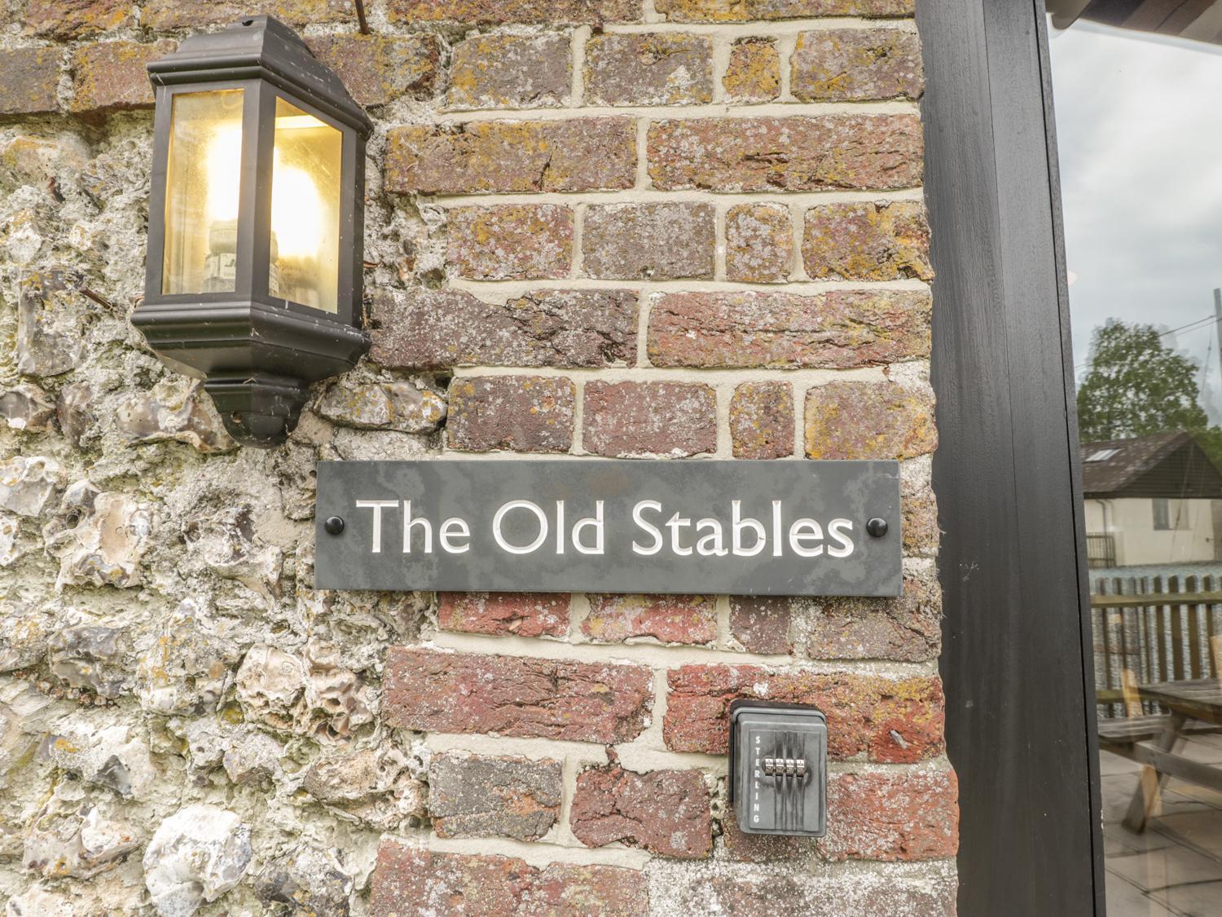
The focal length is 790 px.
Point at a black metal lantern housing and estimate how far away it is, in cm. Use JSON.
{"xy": [253, 225], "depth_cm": 57.8}
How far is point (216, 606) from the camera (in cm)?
69.5
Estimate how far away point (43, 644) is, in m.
0.71
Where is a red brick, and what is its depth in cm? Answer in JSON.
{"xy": [836, 694], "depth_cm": 63.5}
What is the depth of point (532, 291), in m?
0.67
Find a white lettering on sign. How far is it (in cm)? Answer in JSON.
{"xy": [594, 530], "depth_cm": 64.4}
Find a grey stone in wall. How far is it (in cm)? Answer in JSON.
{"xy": [383, 406], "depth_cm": 68.7}
